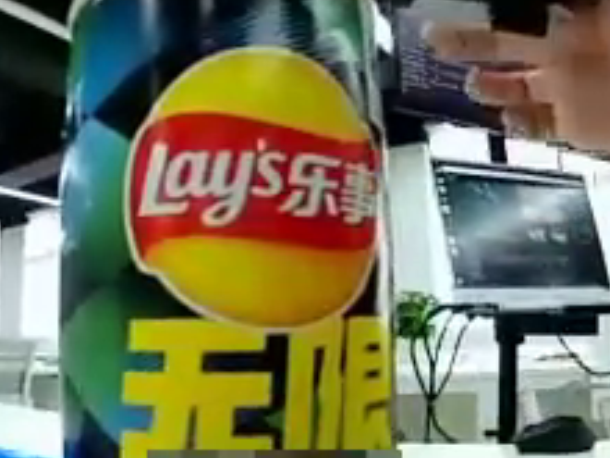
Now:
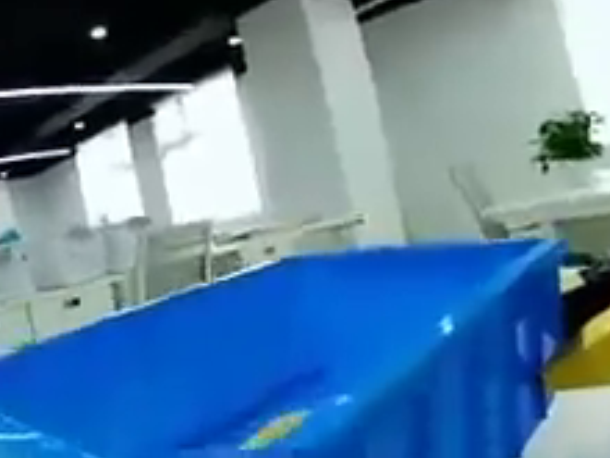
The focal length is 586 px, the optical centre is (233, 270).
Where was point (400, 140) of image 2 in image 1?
hidden
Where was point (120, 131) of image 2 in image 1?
out of view
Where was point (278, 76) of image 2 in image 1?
hidden
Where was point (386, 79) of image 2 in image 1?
hidden
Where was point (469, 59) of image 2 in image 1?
hidden
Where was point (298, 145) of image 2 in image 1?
hidden
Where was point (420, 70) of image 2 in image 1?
hidden
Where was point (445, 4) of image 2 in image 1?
hidden
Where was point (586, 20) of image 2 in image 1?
hidden
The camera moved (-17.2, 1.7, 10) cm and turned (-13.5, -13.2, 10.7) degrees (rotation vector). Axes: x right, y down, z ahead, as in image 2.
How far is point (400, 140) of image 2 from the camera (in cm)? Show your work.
Match in image 1: hidden, so can't triangulate
Depth by eye ≈ 511.2 cm
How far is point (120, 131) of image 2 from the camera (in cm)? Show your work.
Match in image 1: out of view, so can't triangulate
Depth by eye ≈ 582.0 cm
